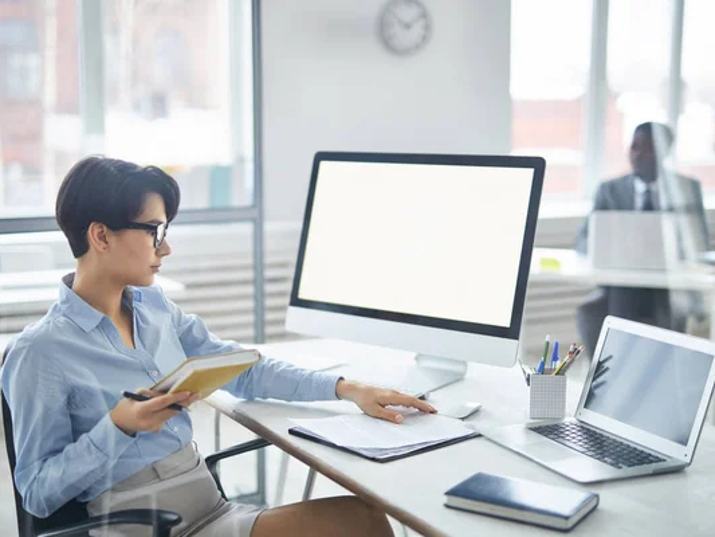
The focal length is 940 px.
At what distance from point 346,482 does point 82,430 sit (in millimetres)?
435

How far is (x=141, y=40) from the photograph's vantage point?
3040 mm

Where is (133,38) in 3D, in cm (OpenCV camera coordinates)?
(-72, -74, 298)

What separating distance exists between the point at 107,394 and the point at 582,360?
3.63 ft

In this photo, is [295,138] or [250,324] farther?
[295,138]

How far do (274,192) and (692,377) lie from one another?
9.12 feet

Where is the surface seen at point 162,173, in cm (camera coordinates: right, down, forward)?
(-34, -16, 161)

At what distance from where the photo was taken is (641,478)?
4.48 ft

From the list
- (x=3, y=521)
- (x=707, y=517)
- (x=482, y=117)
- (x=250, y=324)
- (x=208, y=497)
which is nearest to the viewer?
(x=707, y=517)

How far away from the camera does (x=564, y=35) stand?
4212 mm

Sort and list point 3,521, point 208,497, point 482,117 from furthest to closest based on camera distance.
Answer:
point 482,117, point 3,521, point 208,497

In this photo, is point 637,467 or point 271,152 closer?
point 637,467

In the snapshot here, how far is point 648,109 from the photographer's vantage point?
3594 millimetres

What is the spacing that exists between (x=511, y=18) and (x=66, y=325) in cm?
340

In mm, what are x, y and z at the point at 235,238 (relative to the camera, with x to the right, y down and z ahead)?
(-382, -94, 2921)

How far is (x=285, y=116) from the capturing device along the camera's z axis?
13.1 feet

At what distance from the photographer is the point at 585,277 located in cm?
340

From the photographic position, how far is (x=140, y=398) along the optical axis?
1.40 meters

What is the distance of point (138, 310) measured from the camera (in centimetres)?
170

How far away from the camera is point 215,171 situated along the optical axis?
9.39 ft

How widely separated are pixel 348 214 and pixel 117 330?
580mm

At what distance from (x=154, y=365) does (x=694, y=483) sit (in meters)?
0.90

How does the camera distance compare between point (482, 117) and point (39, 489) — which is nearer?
point (39, 489)
